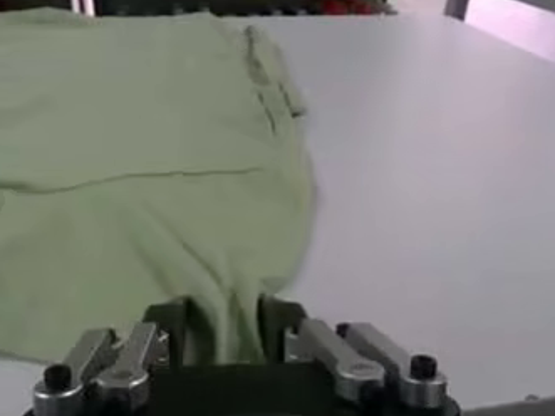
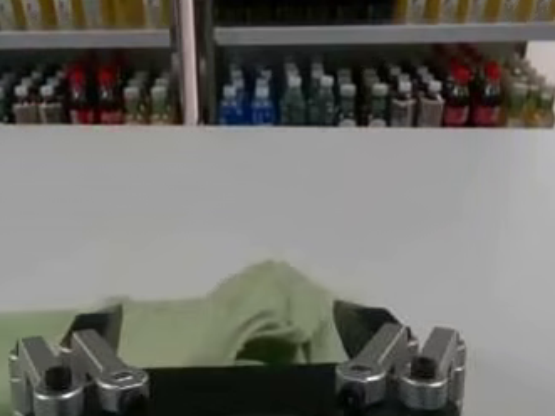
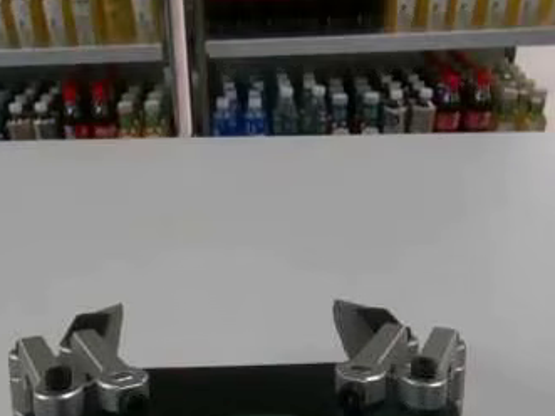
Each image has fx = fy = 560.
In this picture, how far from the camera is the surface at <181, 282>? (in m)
0.395
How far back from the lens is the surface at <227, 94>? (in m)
1.486
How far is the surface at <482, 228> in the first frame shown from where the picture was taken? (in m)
0.352
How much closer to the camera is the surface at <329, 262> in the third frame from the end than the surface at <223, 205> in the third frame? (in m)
0.183
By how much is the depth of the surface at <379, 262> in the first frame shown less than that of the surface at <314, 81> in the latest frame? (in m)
1.174
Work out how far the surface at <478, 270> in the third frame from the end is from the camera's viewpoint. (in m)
0.316
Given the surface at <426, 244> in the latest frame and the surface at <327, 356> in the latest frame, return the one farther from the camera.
surface at <426, 244> in the latest frame
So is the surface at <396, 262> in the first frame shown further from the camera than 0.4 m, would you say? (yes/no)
No.
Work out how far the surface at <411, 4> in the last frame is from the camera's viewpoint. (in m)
1.362
